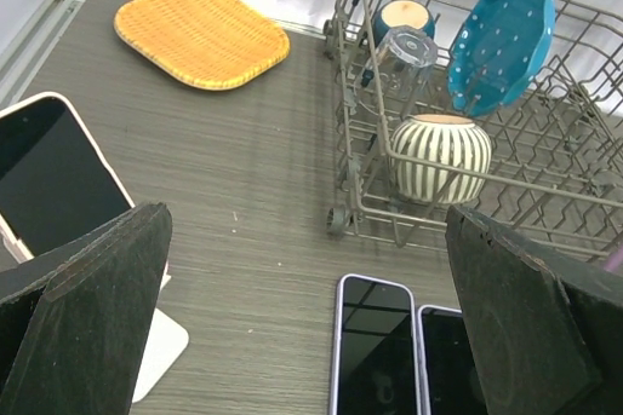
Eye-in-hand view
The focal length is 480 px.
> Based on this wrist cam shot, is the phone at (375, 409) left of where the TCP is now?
No
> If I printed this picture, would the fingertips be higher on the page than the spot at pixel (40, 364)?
Yes
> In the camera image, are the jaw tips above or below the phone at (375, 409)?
Above
